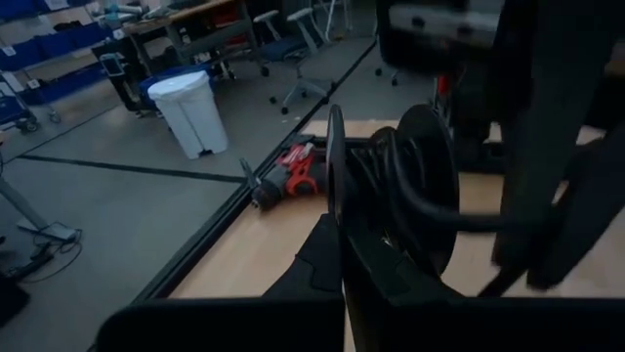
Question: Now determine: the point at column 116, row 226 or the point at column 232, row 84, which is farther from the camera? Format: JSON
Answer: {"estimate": "point at column 232, row 84"}

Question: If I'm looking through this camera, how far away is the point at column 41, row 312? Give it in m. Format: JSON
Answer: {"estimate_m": 1.6}

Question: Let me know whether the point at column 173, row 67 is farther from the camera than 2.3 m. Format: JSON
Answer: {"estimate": true}

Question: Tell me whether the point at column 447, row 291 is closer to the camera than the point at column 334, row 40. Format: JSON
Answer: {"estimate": true}

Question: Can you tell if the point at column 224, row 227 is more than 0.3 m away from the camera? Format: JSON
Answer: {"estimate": true}

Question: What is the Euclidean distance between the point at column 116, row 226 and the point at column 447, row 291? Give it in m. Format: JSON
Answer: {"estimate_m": 2.5}

